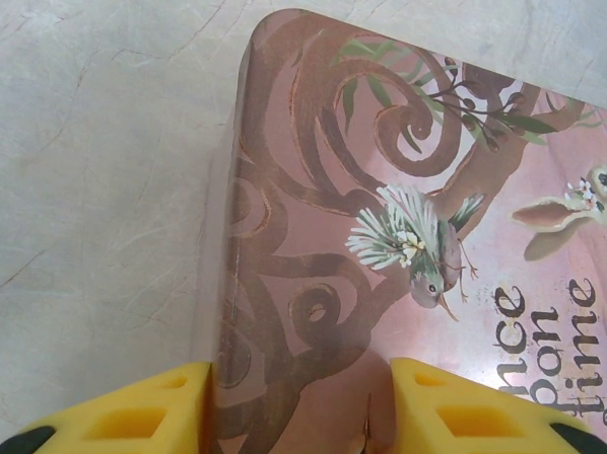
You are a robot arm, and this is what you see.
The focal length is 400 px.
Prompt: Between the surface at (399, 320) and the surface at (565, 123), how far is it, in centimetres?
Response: 9.0

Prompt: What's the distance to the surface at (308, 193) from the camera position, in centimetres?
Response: 9.1

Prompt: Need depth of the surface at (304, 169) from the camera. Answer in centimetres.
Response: 9.1

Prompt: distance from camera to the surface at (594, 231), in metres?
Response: 0.124

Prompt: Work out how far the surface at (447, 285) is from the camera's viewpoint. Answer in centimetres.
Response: 9.9

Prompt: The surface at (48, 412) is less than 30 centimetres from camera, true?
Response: yep

